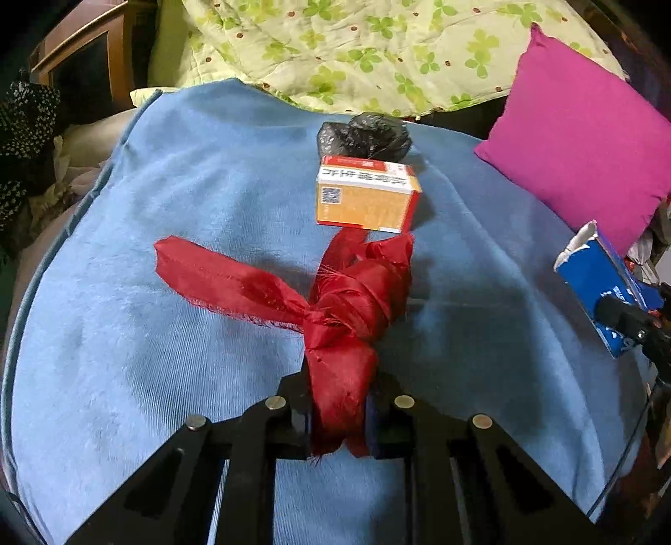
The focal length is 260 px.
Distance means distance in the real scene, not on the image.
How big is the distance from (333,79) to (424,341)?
0.691m

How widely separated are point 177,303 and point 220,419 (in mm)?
85

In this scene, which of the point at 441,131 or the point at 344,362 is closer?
the point at 344,362

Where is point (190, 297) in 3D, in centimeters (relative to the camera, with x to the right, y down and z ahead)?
(-7.7, 0.5, 12.1)

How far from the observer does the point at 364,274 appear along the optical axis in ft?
0.381

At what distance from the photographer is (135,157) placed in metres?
0.275

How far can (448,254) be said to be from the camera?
0.204 m

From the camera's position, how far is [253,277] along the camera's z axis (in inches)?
4.60

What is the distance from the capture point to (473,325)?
161 mm

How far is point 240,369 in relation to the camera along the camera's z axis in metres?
0.133

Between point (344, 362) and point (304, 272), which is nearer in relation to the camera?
point (344, 362)

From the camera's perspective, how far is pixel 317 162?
0.288 m

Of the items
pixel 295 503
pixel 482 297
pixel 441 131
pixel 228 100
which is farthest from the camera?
pixel 441 131

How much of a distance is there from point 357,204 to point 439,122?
2.228 feet

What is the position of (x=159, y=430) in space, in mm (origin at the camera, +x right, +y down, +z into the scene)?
(-94, 77, 98)

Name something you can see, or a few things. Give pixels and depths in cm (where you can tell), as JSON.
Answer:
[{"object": "pale green clover-print quilt", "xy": [356, 46]}, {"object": "blue blanket", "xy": [126, 335], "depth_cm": 12.7}, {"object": "small orange-and-white cardboard box", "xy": [367, 197], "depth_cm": 19.0}, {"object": "crumpled black plastic bag", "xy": [365, 136], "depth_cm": 23.9}, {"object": "knotted red ribbon", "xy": [348, 302], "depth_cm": 10.7}]

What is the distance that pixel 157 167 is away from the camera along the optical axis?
0.267 metres

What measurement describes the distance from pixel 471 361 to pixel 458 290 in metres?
0.058
